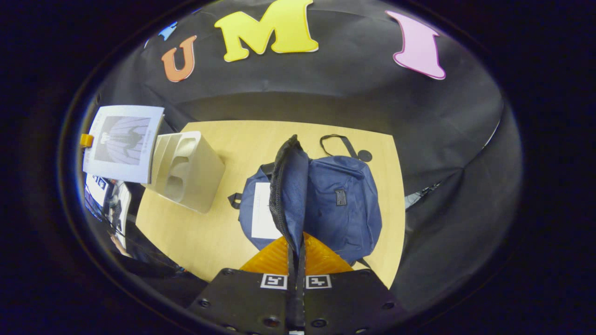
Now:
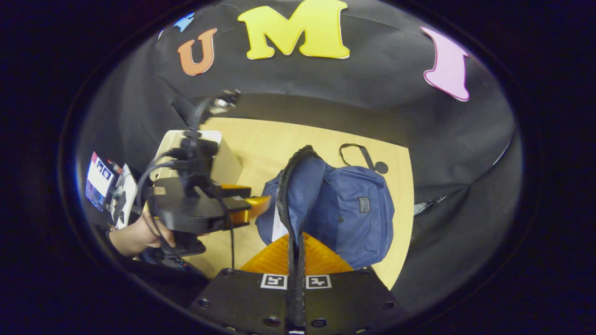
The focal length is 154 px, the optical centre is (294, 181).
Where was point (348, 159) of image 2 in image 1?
[329, 149]
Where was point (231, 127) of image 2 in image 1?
[215, 130]
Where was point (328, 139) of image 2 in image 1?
[309, 132]
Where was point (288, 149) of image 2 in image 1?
[270, 146]
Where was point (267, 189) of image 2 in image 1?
[249, 184]
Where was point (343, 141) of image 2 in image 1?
[323, 133]
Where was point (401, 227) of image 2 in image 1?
[392, 219]
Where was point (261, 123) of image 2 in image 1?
[243, 123]
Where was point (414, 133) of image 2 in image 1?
[395, 118]
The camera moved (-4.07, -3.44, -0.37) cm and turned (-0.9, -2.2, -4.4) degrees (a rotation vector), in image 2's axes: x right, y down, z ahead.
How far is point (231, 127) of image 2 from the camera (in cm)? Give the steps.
Same point in image 1: (215, 130)
Lens distortion: too large to triangulate
Depth ≈ 70.1 cm
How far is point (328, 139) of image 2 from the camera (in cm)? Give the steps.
Same point in image 1: (309, 132)
Lens distortion: too large to triangulate
Depth ≈ 59.2 cm
